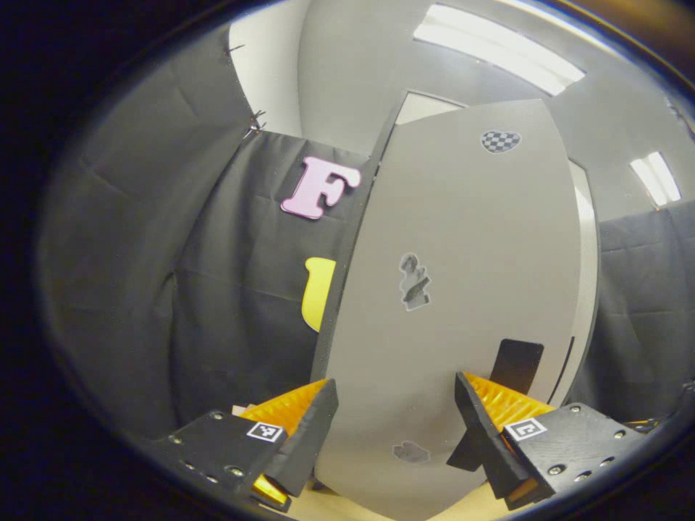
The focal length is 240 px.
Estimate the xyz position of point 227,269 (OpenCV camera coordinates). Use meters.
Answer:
(-0.498, 0.039, 0.865)

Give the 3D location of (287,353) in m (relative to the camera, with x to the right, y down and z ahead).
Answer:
(-0.261, 0.421, 0.854)

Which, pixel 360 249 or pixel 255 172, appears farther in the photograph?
pixel 255 172

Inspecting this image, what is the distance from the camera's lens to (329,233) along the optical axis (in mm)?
1020

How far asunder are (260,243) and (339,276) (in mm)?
699

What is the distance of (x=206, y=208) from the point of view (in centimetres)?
87.7

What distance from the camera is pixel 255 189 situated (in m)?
0.967

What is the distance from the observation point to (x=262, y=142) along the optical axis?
1.011 meters

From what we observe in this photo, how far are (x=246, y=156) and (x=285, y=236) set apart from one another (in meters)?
0.532

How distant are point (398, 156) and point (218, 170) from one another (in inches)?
36.72

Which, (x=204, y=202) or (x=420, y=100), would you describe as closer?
(x=420, y=100)

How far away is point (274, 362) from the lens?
0.831 metres

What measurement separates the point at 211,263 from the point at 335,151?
883 mm

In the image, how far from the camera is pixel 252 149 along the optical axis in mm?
987

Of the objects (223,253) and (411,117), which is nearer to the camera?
(411,117)

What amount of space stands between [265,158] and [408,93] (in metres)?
0.832

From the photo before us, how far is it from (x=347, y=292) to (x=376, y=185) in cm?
19.2

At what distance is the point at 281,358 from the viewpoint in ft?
2.763

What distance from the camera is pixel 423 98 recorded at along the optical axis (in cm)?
38.3

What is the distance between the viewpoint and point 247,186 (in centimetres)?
95.6

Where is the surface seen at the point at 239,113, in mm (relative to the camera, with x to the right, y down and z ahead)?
(-606, -838, 863)
